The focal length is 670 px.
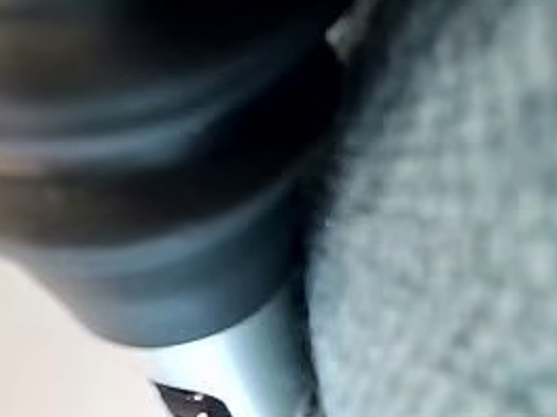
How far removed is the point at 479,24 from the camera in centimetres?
5.6

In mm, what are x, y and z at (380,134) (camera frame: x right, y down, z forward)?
(10, -7, 68)

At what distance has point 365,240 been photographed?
7.3 centimetres

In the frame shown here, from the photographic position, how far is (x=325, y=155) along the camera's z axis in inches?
2.97

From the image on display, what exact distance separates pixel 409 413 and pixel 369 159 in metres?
0.028

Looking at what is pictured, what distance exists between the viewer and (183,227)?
2.77 inches

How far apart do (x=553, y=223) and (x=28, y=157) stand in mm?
55

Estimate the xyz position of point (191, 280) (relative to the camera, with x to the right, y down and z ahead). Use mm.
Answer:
(-10, 9, 80)

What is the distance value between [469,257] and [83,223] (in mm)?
42

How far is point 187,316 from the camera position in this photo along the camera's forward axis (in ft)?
0.277

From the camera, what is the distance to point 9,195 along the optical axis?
76 millimetres

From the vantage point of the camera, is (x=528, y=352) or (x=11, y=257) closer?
(x=528, y=352)

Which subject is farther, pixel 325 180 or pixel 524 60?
pixel 325 180

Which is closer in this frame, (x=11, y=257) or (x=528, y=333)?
(x=528, y=333)

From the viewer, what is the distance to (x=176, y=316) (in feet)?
0.277

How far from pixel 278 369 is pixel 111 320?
0.024m

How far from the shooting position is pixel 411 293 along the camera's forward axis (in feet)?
0.221

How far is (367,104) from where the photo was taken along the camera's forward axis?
68mm

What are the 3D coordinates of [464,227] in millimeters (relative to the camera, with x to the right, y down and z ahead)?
(17, 2, 60)
